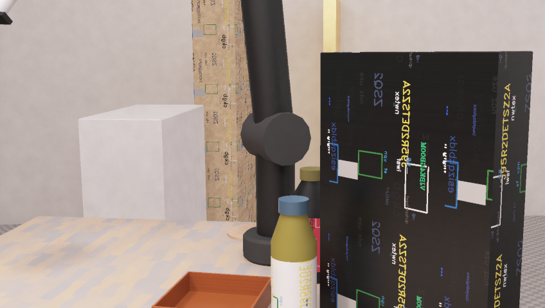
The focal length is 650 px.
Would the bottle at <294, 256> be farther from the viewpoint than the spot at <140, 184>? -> No.
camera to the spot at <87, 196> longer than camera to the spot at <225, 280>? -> Yes.
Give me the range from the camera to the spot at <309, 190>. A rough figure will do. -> Relative to the camera, the spot at <309, 190> sits at a depth of 789mm.
